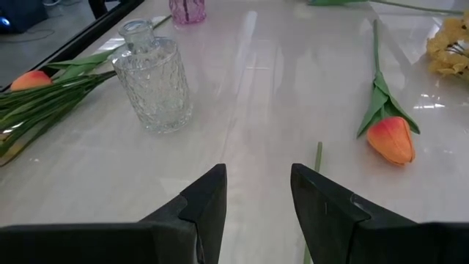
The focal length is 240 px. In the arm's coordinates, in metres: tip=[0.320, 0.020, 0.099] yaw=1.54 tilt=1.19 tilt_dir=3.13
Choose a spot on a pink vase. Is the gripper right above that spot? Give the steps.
Pink vase: pixel (185, 11)
Where the gripper would land: (257, 256)
Offset right in the image ≈ -0.110 m
Offset up in the image ≈ 0.419 m
Image right, in the arm's axes = (cos(yaw), sin(yaw)) = (cos(1.54), sin(1.54)) = (0.031, 1.000)
Image up, in the arm's axes = (-sin(yaw), cos(yaw)) = (-1.000, 0.031)
Move = offset right × image right + offset up × image up = -0.110 × (0.031, 1.000) + 0.419 × (-1.000, 0.031) = (-0.422, -0.097) m
Goal = tip + move = (0.320, 0.020) + (-0.422, -0.097) = (-0.102, -0.077) m
Distance to move = √((-0.422)² + (-0.097)²) = 0.433 m
Lined up (within 0.02 m)? 0.433 ≥ 0.02, so no
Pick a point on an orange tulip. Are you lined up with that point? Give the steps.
Orange tulip: pixel (388, 135)
Where the gripper would land: (257, 256)
Offset right in the image ≈ 0.120 m
Offset up in the image ≈ 0.086 m
Image right, in the arm's axes = (cos(yaw), sin(yaw)) = (cos(1.54), sin(1.54)) = (0.031, 1.000)
Image up, in the arm's axes = (-sin(yaw), cos(yaw)) = (-1.000, 0.031)
Move = offset right × image right + offset up × image up = 0.120 × (0.031, 1.000) + 0.086 × (-1.000, 0.031) = (-0.082, 0.123) m
Goal = tip + move = (0.320, 0.020) + (-0.082, 0.123) = (0.238, 0.143) m
Distance to move = √((-0.082)² + 0.123²) = 0.148 m
Lined up (within 0.02 m)? 0.148 ≥ 0.02, so no
